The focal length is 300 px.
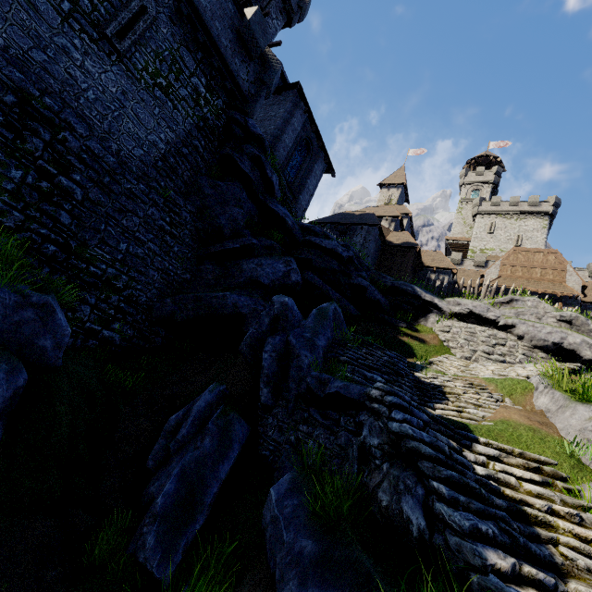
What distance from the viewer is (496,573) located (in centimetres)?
304

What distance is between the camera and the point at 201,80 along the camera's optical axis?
1341 centimetres

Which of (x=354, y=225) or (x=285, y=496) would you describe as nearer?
(x=285, y=496)

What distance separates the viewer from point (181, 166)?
13.1m

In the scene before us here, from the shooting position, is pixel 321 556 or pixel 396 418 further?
pixel 396 418

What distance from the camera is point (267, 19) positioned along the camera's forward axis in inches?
920

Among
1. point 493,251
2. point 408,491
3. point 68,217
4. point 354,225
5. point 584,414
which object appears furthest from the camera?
point 493,251

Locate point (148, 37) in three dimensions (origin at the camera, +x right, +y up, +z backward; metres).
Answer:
(-5.63, 9.86, -11.29)

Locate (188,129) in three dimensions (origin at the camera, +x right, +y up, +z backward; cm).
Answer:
(-483, 745, -1327)

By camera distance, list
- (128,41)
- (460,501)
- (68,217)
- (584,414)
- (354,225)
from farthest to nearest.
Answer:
(354,225) → (128,41) → (68,217) → (584,414) → (460,501)

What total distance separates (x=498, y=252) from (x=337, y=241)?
136 ft

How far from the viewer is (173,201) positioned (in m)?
12.8

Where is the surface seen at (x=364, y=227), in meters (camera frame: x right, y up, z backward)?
(6.20, 6.20, -26.64)

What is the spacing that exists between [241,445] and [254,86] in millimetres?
16895

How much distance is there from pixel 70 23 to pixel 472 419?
16.5m

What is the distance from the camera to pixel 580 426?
21.5 ft

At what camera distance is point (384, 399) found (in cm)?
540

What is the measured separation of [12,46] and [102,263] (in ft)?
20.9

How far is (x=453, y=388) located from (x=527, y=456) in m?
3.23

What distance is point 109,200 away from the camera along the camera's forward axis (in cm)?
1074

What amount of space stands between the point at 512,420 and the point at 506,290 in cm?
2239

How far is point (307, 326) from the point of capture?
10305 mm

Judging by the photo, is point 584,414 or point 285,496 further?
point 584,414
